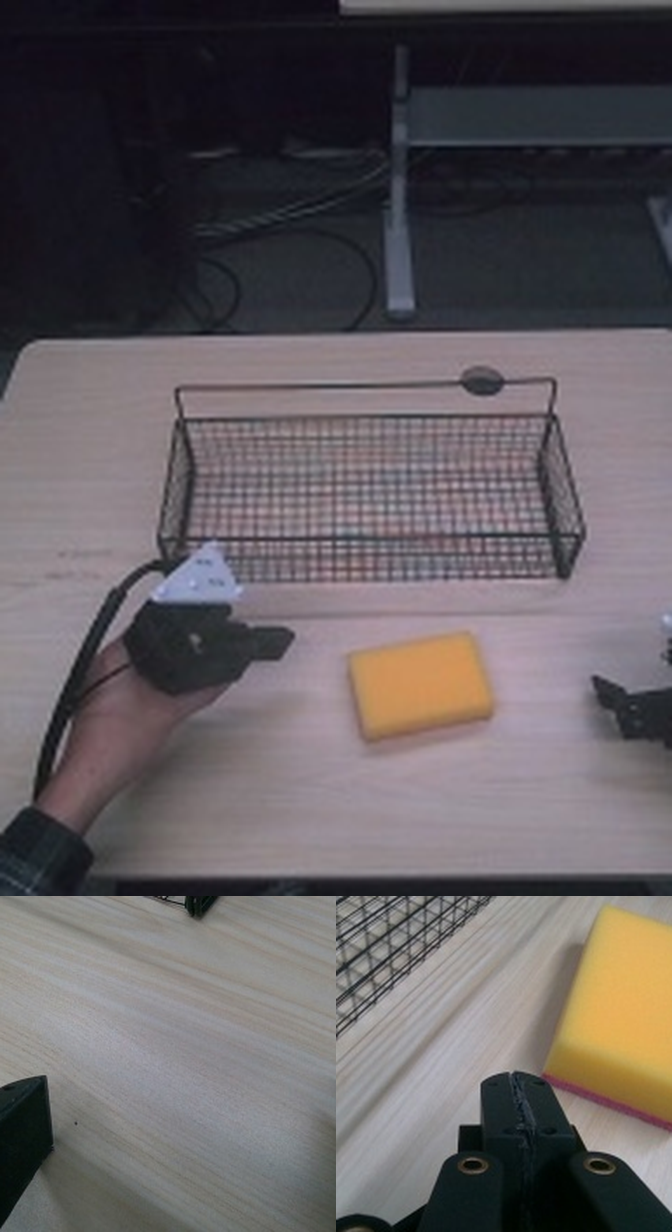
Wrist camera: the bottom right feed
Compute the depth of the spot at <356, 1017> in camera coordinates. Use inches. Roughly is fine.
7 in
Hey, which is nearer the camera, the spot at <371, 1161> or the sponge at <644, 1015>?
The spot at <371, 1161>
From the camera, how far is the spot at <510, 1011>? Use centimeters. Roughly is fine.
20 cm
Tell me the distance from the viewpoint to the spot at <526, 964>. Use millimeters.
221 mm
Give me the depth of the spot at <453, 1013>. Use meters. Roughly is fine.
0.19 m
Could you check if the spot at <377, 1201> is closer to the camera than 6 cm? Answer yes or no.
No
